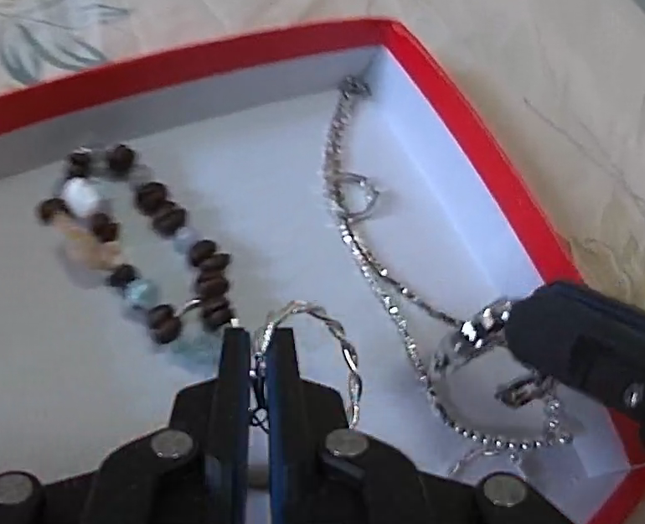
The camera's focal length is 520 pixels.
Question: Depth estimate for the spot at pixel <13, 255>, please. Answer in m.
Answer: 0.145 m.

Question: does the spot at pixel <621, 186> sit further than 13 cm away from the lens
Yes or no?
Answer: Yes.

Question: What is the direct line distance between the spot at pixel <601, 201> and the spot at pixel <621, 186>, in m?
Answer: 0.021 m.

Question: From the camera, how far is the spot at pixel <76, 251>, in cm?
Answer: 14.9 cm.

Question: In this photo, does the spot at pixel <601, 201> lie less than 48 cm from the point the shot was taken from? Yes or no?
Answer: Yes.

